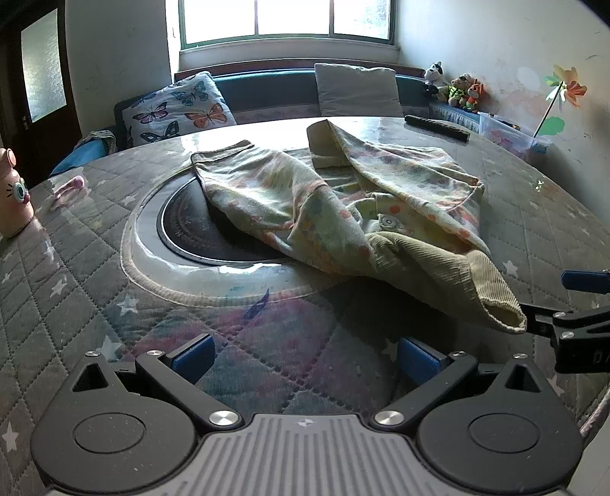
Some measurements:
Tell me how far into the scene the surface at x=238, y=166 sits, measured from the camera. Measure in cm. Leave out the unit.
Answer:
35.4
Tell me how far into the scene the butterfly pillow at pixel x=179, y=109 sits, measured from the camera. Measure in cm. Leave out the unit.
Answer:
133.0
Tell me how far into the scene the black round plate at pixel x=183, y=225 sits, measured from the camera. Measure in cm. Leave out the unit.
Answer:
27.4
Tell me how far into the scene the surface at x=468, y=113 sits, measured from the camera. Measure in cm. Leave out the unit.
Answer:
148.5
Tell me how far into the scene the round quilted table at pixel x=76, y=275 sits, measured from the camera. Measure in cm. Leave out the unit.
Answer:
21.5
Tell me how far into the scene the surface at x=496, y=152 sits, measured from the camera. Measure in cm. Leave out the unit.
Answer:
50.3
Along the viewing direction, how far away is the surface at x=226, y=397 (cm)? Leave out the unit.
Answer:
14.2
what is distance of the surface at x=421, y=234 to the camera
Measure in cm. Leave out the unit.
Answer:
23.4
